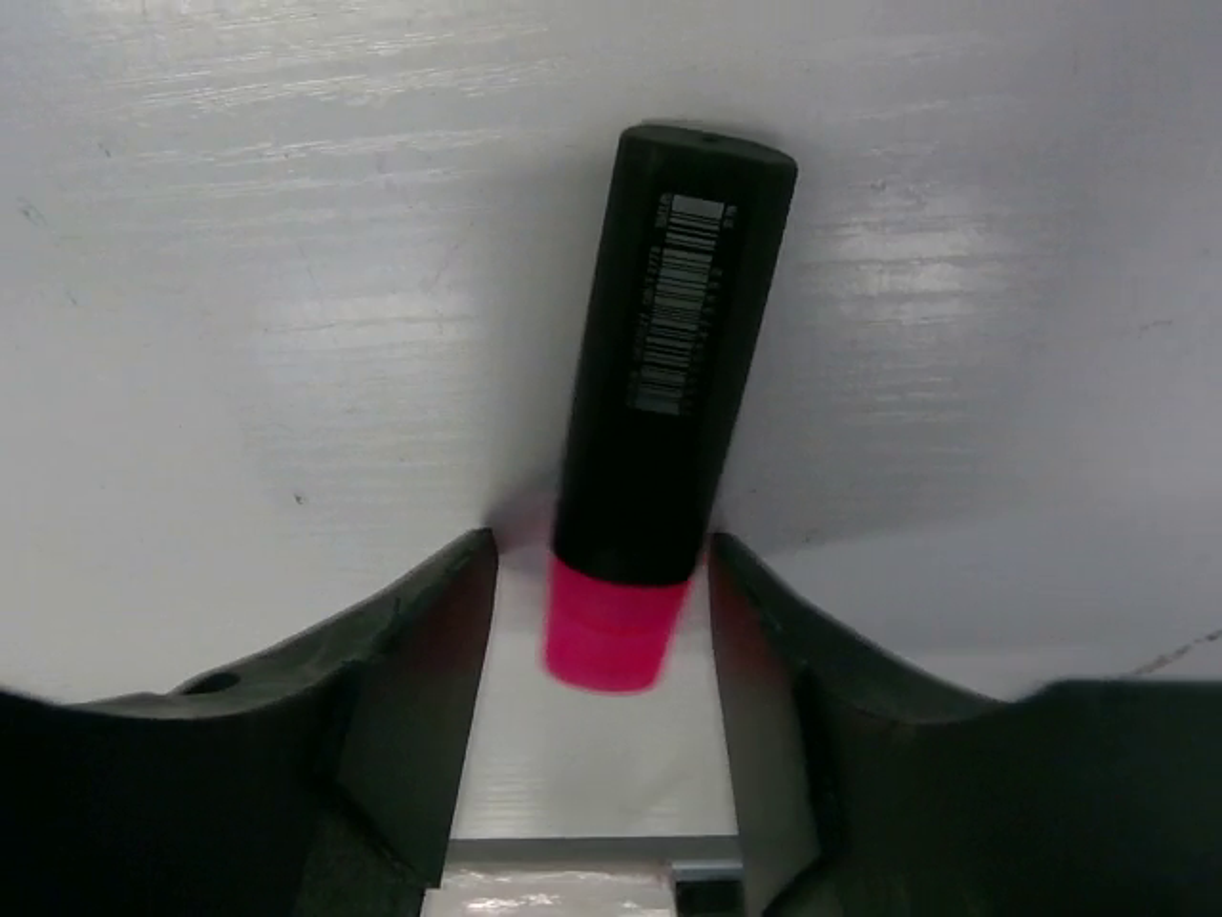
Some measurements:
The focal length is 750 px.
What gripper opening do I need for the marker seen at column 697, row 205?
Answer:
Best guess: 25mm.
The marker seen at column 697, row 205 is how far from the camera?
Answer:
It's about 95mm away.
